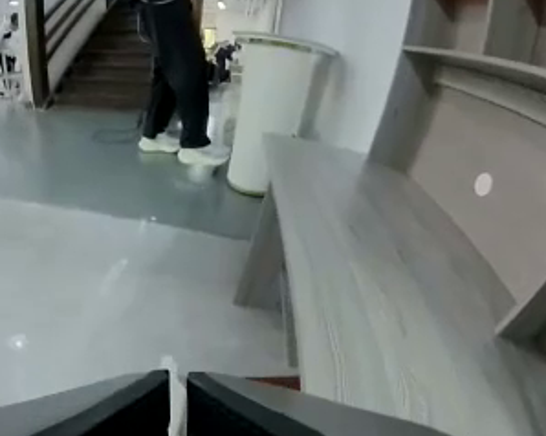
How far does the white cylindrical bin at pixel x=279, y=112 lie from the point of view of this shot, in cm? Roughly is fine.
roughly 131 cm
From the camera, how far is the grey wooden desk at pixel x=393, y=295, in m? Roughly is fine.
roughly 0.36 m
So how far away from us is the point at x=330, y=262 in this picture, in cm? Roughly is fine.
roughly 38 cm
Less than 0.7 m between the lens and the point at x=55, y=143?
no
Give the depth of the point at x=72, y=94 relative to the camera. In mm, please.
roughly 2388 mm
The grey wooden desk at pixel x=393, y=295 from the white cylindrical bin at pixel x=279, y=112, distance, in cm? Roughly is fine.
roughly 112 cm
